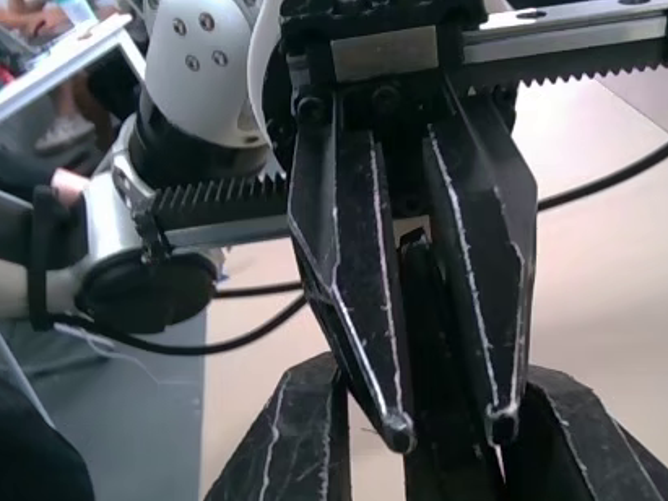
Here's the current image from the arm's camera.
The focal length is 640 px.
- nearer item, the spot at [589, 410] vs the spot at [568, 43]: spot at [589, 410]
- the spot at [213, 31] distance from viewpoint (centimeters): 20.8
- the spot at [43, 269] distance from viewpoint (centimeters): 29.5
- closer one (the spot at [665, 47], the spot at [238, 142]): spot at [665, 47]
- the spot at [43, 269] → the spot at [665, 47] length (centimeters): 26.4
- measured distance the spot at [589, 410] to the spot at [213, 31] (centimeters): 17.6
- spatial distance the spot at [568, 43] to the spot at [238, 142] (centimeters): 14.0
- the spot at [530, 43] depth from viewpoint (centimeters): 12.4
